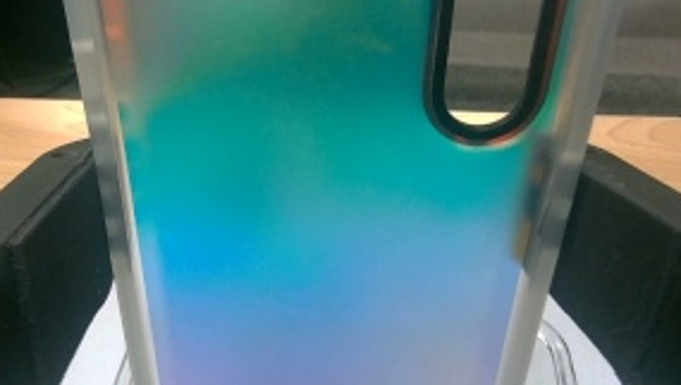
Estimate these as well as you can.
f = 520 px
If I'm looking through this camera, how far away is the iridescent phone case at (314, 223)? 9.0 centimetres
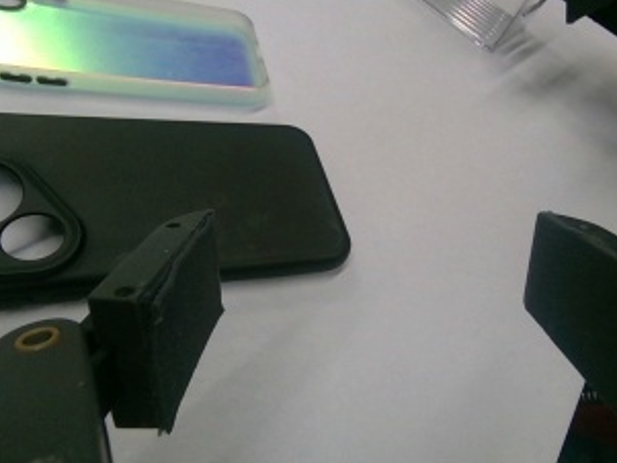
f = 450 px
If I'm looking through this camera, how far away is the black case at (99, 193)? 16.3 centimetres
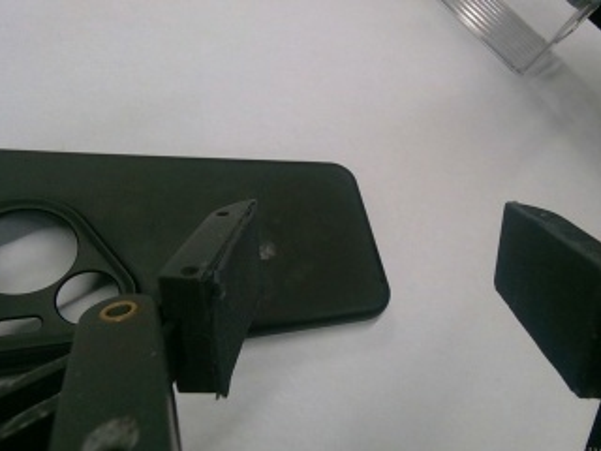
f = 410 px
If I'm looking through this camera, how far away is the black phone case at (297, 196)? 18.4 centimetres
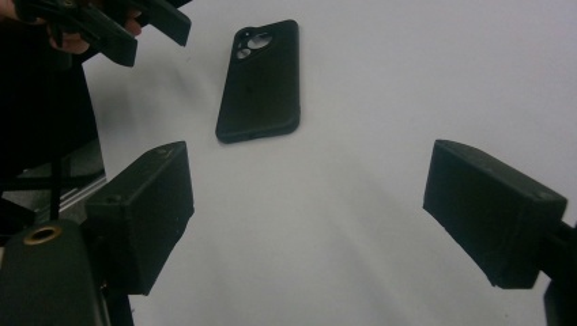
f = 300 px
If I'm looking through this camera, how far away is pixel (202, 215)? 23.1 centimetres
